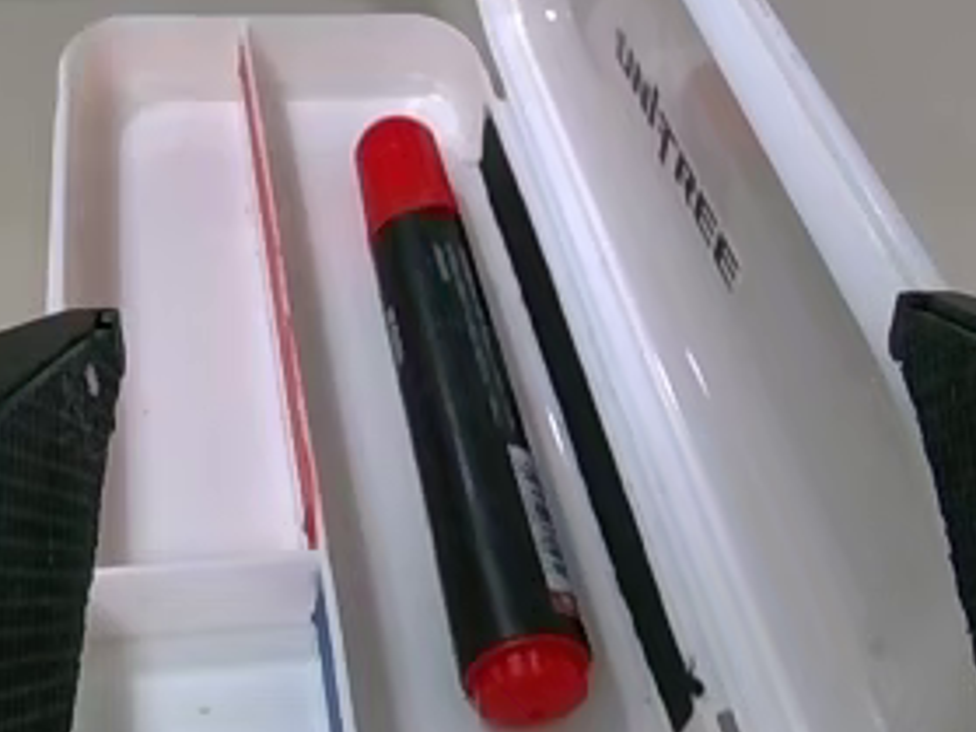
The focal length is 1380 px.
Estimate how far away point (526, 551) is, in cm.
19.8
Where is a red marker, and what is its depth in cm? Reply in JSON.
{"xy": [508, 593], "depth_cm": 19.1}
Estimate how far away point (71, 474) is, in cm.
9.0
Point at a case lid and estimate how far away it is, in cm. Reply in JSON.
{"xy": [736, 253], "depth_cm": 17.7}
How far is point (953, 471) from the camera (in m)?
0.096
